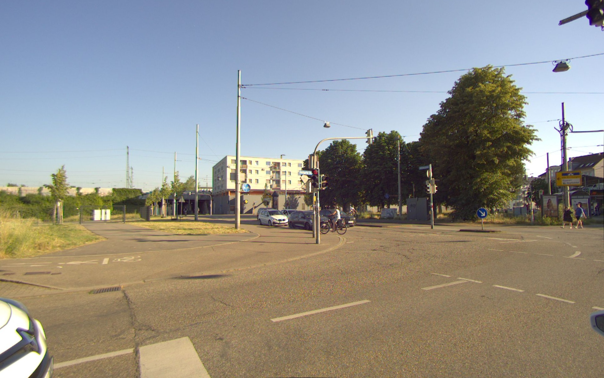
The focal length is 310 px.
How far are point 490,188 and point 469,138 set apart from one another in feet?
18.3

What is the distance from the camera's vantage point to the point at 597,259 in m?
7.86

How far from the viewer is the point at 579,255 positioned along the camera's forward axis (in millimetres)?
8271

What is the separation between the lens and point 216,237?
1454 cm

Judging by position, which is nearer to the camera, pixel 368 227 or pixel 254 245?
pixel 254 245

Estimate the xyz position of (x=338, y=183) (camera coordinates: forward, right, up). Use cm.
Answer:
(5659, 625, 138)

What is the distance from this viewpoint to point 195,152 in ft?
112

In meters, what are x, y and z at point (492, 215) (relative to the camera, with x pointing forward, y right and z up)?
(31.61, 19.18, -2.34)

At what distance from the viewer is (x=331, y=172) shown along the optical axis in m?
54.6

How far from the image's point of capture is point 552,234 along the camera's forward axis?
13.7m

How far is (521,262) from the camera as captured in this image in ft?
25.0

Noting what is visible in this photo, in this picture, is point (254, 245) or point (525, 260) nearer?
point (525, 260)

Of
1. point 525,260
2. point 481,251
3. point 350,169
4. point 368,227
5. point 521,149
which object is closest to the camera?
point 525,260

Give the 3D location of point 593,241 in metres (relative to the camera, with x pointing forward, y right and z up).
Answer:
(11.20, 10.45, -1.73)

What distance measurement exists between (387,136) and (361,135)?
3367 centimetres

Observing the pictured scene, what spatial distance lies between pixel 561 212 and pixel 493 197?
661 cm

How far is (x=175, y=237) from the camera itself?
1465 centimetres

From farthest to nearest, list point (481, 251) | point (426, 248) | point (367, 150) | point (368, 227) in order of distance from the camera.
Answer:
point (367, 150) → point (368, 227) → point (426, 248) → point (481, 251)

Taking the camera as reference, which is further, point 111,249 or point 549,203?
point 549,203

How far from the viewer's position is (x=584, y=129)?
86.4ft

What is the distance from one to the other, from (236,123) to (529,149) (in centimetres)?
2842

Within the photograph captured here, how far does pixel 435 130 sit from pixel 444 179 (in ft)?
18.4

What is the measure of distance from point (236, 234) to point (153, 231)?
5608 millimetres
